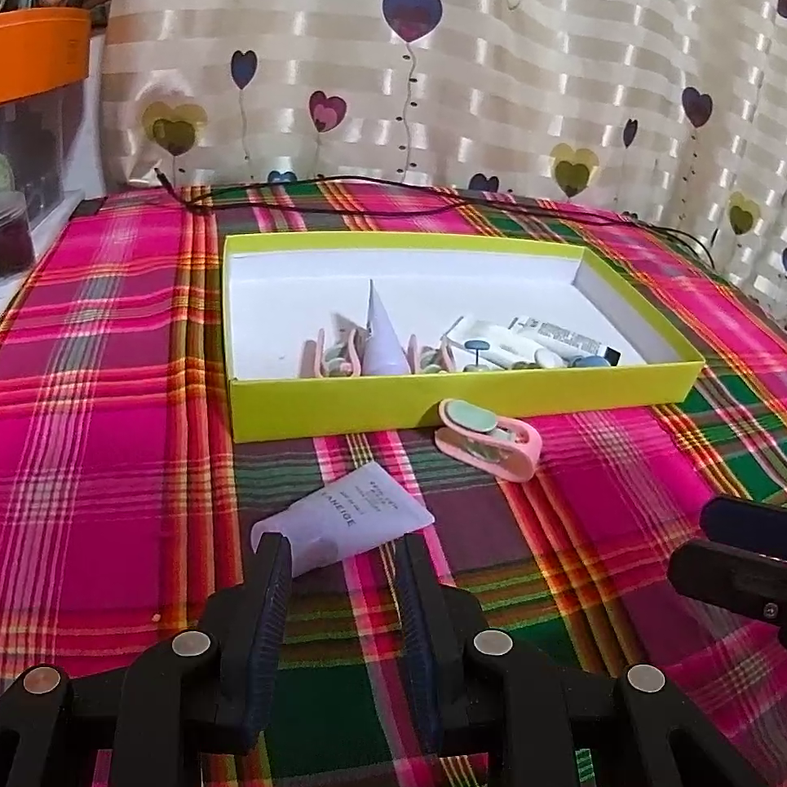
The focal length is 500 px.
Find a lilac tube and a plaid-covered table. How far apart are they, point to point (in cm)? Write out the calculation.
Lilac tube: pixel (347, 518), depth ≈ 17.6 cm
Plaid-covered table: pixel (90, 444), depth ≈ 21.2 cm
Offset in the image plane ≈ 12.1 cm
Depth offset = 21.2 - 17.6 = 3.6 cm
Total distance = √(offset in the image plane² + depth offset²) = √(12.1² + 3.6²) = 12.6 cm
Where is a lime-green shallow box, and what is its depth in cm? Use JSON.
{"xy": [351, 406], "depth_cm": 22.0}
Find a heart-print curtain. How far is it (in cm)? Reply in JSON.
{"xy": [475, 20], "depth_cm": 41.3}
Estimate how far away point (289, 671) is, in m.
0.149
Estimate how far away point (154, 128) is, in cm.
42.7
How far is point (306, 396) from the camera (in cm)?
21.0
